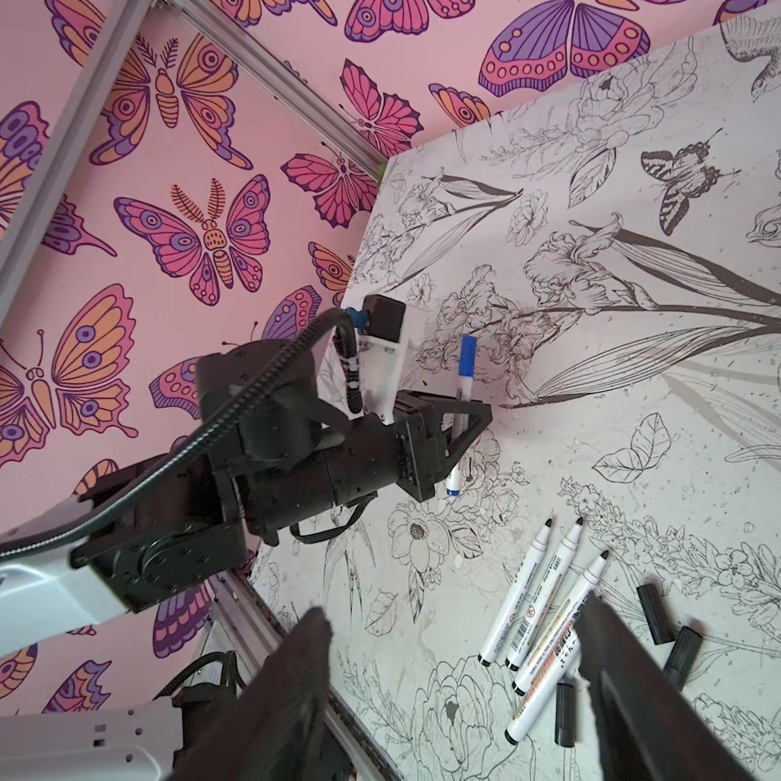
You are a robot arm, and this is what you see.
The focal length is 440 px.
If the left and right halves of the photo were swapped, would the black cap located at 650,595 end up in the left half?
yes

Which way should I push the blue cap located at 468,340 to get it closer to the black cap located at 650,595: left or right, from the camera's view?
right

